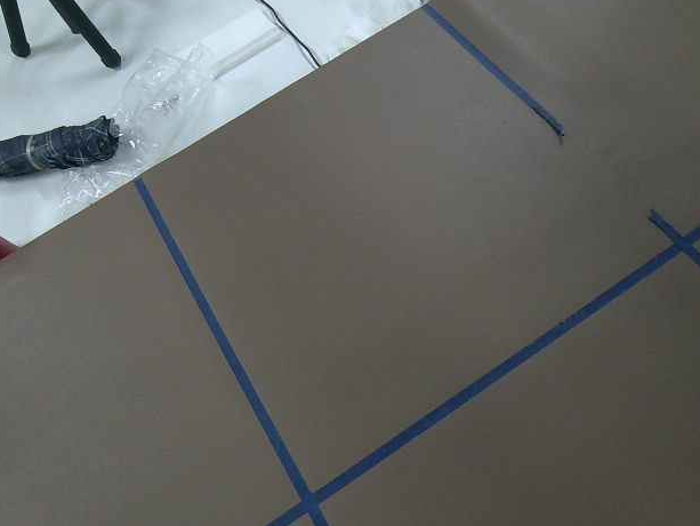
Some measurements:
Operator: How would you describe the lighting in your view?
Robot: The lighting is rather dim over the brown surface, while the white area at the upper left looks brighter.
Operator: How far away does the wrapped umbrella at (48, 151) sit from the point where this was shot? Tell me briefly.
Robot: Estimated at 28.6 inches.
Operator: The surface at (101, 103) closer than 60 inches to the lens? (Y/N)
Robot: Y.
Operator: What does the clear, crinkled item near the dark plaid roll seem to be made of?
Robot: It seems to be made of thin, transparent plastic.
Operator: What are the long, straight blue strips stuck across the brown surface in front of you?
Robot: Blue tape
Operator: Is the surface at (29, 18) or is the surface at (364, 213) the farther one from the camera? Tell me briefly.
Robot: The farther one is the surface at (29, 18).
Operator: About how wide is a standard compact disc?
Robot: A standard compact disc is about 12 centimetres across.
